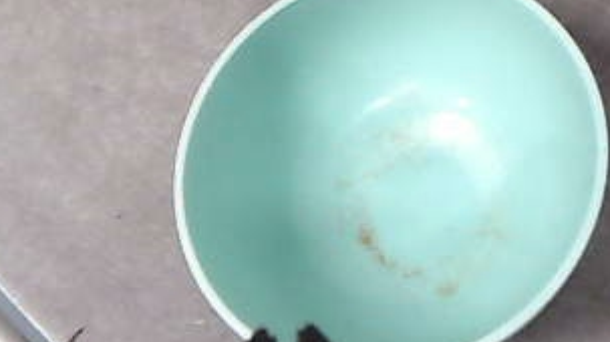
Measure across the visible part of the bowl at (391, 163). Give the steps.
True span ≈ 12.0 cm
Edges: (194, 99), (592, 232)
Span in the image = sqrt((592 - 194)^2 + (232 - 99)^2) = 420 px
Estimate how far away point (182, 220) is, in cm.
26.6
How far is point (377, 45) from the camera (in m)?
0.295
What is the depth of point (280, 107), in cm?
29.6
